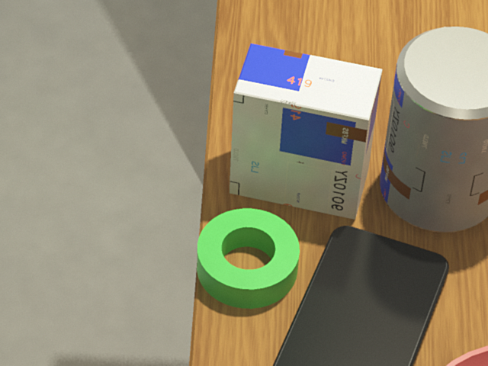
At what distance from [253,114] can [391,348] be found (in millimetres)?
157

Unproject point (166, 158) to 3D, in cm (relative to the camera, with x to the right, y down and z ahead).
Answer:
(-8.5, -2.6, 188.1)

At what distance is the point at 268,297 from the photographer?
3.288 ft

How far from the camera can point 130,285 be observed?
1.768 m

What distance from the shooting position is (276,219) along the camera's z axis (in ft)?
3.366

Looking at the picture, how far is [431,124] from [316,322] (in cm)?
13.2

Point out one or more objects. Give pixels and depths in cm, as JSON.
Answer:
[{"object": "box", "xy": [303, 130], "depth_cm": 100.3}, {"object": "can", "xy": [439, 132], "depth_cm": 97.8}]

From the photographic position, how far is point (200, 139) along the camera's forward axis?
1.902 metres

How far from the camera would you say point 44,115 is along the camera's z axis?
191.7 cm

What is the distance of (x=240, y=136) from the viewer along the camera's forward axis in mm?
1020

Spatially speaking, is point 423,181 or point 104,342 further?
point 104,342

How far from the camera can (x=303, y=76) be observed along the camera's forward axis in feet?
3.289

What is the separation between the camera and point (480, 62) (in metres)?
0.990

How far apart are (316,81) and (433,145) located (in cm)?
7.8

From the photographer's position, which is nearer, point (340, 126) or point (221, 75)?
point (340, 126)

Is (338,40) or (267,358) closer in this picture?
(267,358)

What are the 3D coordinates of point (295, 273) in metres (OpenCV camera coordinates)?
(0.030, 0.053, 1.012)

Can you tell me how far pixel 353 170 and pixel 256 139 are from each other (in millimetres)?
60
